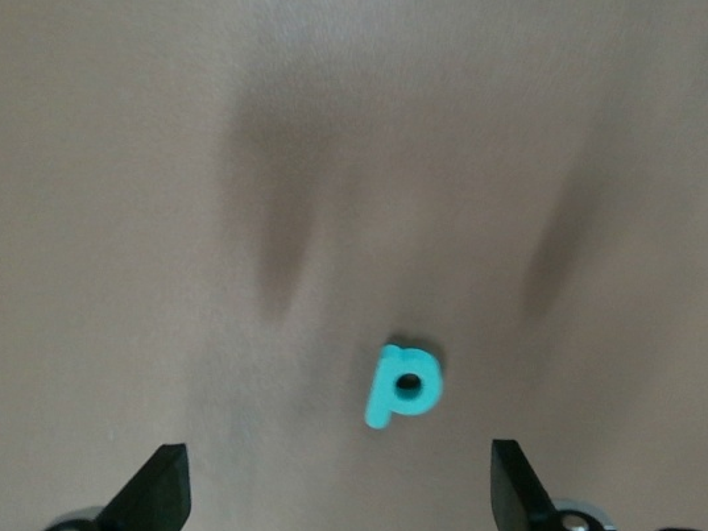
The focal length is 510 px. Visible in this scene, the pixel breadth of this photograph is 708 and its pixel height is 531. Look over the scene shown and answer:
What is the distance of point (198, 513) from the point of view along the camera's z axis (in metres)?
0.22

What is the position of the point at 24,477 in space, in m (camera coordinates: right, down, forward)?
(-0.136, 0.087, 0.215)

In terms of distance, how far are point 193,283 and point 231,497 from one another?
9.5cm

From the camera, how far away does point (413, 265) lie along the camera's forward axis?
177mm

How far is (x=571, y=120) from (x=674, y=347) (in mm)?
94

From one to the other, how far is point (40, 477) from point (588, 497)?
0.23m

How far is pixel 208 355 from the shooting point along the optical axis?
0.19m

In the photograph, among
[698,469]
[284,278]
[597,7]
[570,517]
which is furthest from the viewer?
[698,469]

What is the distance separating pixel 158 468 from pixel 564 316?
139 mm

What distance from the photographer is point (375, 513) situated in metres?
0.21

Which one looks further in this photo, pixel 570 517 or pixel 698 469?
pixel 698 469

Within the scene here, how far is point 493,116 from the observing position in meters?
0.16

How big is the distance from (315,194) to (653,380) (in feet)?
0.47

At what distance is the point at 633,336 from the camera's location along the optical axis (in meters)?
0.18

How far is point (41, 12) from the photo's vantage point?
15.5 centimetres

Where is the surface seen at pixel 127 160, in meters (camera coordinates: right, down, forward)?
(-0.074, -0.035, 0.169)

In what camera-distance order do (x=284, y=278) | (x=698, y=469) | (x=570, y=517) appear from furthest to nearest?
(x=698, y=469), (x=284, y=278), (x=570, y=517)

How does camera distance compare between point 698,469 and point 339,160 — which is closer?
point 339,160

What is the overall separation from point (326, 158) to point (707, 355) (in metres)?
0.16

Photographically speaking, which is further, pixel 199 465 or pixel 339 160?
pixel 199 465

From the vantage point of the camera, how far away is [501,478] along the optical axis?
0.441 feet

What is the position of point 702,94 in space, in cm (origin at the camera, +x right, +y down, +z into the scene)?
(10.9, -5.4, 15.4)

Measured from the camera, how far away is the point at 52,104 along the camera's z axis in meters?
0.16
